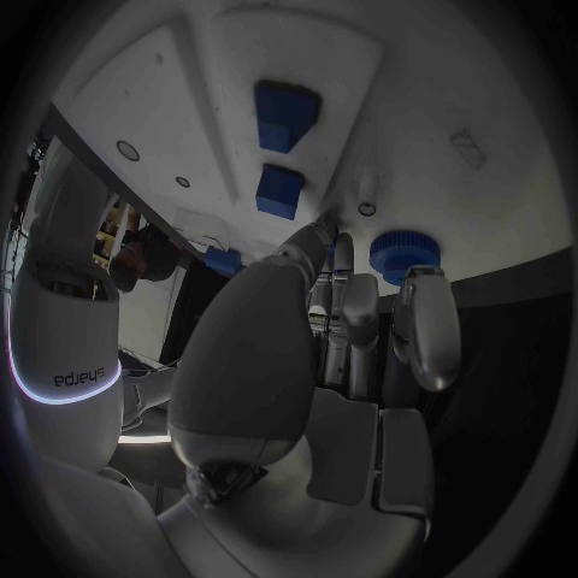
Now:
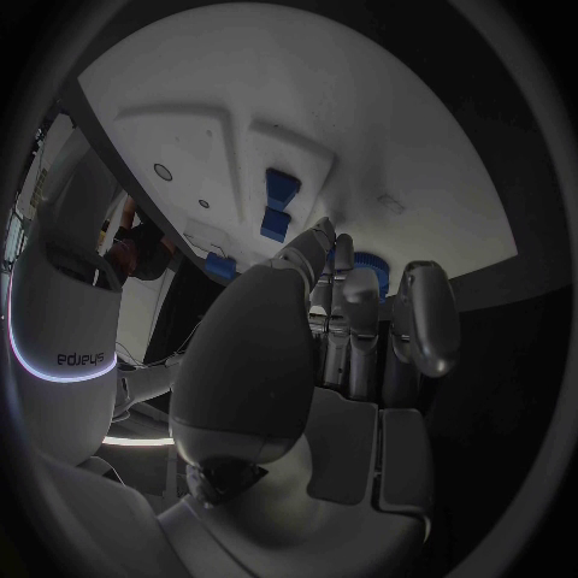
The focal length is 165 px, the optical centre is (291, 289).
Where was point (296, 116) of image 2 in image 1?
out of view
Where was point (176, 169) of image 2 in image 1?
[139, 142]
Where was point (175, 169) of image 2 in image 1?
[138, 142]
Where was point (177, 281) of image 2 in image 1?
[189, 278]
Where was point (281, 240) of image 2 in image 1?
[290, 216]
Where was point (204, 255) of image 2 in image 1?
[204, 250]
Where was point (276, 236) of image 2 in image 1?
[283, 210]
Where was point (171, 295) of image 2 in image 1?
[183, 293]
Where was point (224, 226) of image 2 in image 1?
[217, 211]
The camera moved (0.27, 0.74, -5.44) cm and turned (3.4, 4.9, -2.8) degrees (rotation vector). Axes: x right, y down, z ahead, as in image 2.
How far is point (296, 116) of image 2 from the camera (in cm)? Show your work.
In image 1: out of view, so can't triangulate
Estimated depth ≈ 7.0 cm
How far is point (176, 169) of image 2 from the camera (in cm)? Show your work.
In image 1: (139, 142)
Lens distortion: too large to triangulate
Estimated depth ≈ 11.2 cm
